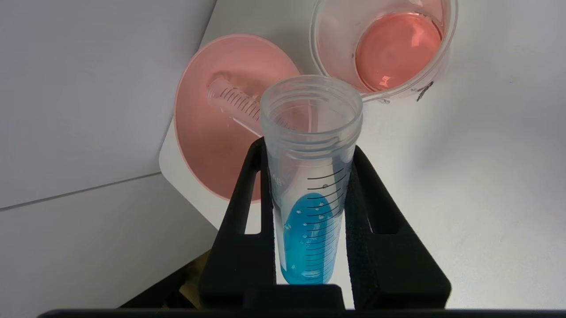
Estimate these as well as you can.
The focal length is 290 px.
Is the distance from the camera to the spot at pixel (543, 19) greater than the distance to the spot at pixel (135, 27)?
No

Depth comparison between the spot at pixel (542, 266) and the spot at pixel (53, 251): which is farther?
The spot at pixel (53, 251)

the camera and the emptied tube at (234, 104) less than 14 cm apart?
No

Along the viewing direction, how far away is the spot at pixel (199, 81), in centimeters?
29.1 cm

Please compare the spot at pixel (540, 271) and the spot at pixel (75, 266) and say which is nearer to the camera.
The spot at pixel (540, 271)

